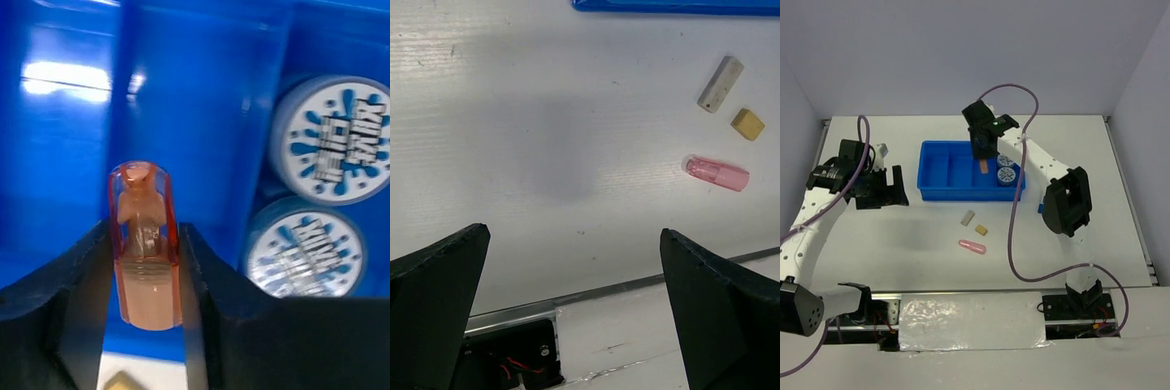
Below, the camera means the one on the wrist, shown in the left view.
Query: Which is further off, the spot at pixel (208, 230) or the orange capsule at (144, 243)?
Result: the spot at pixel (208, 230)
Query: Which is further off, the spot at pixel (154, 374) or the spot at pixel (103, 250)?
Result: the spot at pixel (154, 374)
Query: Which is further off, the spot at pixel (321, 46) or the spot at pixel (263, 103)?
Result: the spot at pixel (321, 46)
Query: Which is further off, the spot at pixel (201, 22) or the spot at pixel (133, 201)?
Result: the spot at pixel (201, 22)
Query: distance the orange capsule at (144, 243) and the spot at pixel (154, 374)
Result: around 22.4 cm
